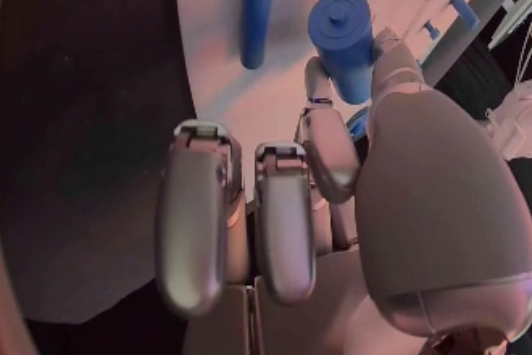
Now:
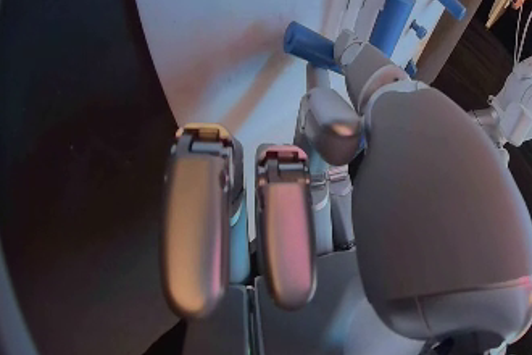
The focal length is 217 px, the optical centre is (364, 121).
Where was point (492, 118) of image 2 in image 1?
[487, 130]
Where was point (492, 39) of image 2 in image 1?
[492, 61]
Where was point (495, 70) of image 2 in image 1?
[491, 90]
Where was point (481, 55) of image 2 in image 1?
[479, 74]
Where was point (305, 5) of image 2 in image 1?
out of view
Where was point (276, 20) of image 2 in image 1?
out of view
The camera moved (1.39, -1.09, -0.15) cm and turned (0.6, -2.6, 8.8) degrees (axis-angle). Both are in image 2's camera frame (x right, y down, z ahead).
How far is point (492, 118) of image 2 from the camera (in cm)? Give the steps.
In image 1: (487, 130)
Lens distortion: too large to triangulate
Depth by eye ~ 34.2 cm
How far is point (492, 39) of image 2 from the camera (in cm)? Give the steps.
In image 1: (492, 61)
Lens distortion: too large to triangulate
Depth by eye ~ 205.7 cm
